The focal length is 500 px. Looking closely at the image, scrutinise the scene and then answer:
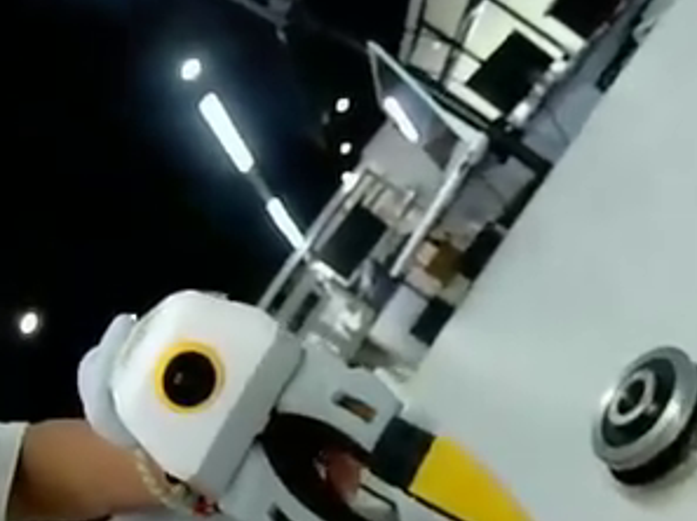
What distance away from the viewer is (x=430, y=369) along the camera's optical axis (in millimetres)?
556

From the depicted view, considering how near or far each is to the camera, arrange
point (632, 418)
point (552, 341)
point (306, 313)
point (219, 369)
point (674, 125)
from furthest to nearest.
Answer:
point (306, 313)
point (674, 125)
point (552, 341)
point (219, 369)
point (632, 418)

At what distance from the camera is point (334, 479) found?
205 millimetres

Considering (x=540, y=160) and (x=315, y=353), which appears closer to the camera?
(x=315, y=353)

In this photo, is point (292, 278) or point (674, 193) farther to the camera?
point (292, 278)

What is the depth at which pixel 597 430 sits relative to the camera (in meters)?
0.14

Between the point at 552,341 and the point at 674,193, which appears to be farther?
the point at 552,341

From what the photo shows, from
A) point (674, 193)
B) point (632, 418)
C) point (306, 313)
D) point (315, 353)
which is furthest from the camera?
point (306, 313)

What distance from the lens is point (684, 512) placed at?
97mm

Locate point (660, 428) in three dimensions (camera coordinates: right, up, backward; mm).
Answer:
(81, -44, -106)

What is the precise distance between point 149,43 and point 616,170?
277.2 cm

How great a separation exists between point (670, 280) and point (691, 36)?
43.9 cm

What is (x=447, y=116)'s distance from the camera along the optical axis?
0.73 metres

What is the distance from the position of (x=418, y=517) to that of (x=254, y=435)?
0.479ft

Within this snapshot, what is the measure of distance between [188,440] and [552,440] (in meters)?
0.15

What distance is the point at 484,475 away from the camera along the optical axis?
13.3 cm

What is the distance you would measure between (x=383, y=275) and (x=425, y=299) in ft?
1.29

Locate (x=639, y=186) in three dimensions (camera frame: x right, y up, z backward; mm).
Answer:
(196, 56, -297)

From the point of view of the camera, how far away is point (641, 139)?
1.190ft

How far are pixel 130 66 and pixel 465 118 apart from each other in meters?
2.37

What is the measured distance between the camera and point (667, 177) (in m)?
0.26

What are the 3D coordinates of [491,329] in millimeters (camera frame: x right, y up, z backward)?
(125, -61, -420)

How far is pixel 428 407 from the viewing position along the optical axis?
445 mm
